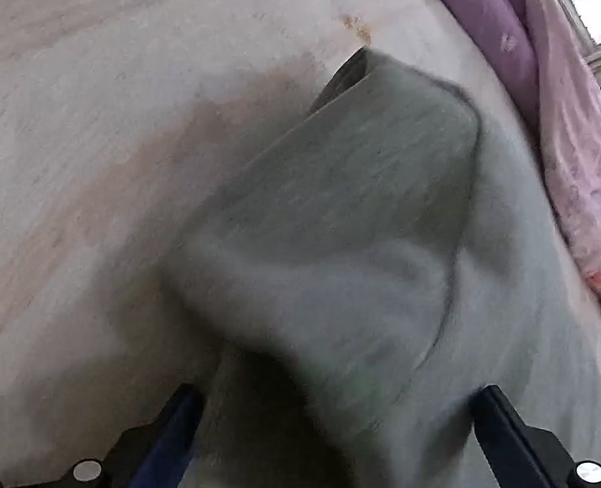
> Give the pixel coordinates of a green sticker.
not in this picture
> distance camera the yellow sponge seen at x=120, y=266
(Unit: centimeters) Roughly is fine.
no yellow sponge in this image
